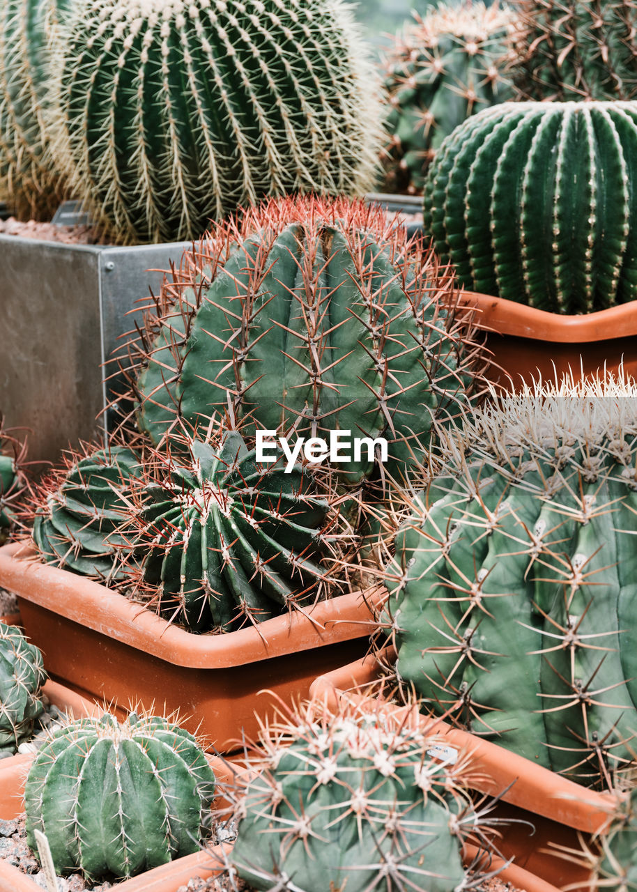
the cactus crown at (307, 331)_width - 250 mm
